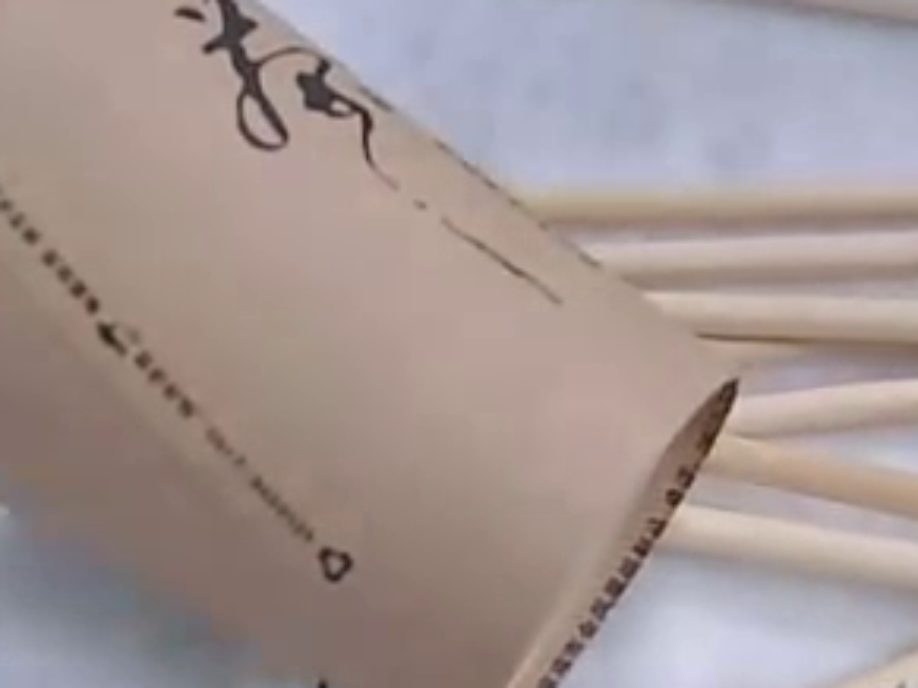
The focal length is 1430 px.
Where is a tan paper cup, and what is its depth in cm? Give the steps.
Location: (121, 260)
Edges: (104, 554), (377, 99)
Apparent size = sqrt((377 - 104)^2 + (554 - 99)^2) = 531 px
Real size ≈ 4.9 cm
Distance = focal length * real size / apparent size = 1430 * 4.9 / 531 = 13.2 cm
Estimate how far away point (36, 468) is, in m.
0.13
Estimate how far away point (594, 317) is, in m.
0.12
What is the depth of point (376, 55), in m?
0.20
